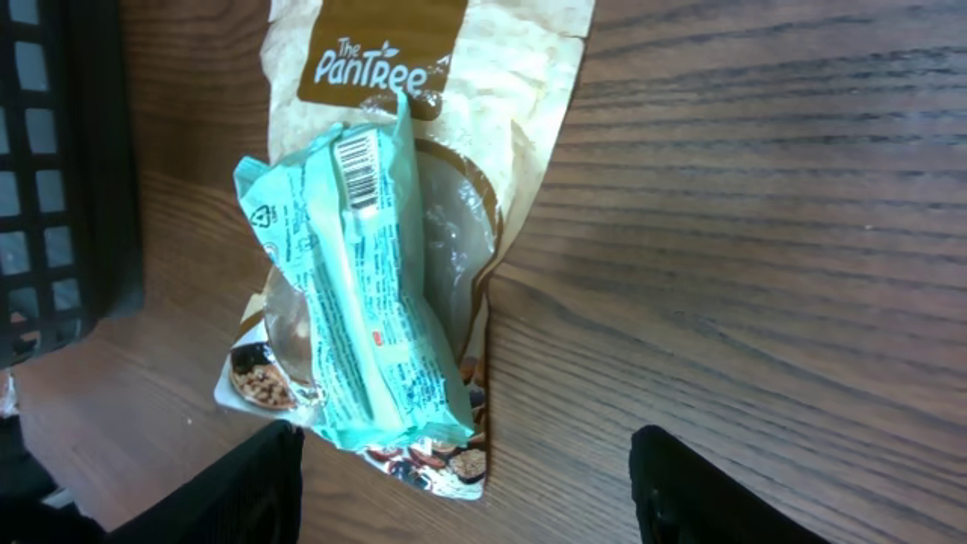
> Verify: TCP axis passes within 4 centimetres of the teal packet located at (330, 203). Yes or no?
No
> Give me the fingertip distance to the barcode located at (357, 150). Roughly is fine. Write numbers in words.
Twelve centimetres
> How far does the arm still need to advance before the fingertips are even with the teal packet located at (330, 203)? Roughly is fine. Write numbers in words.
Nine centimetres
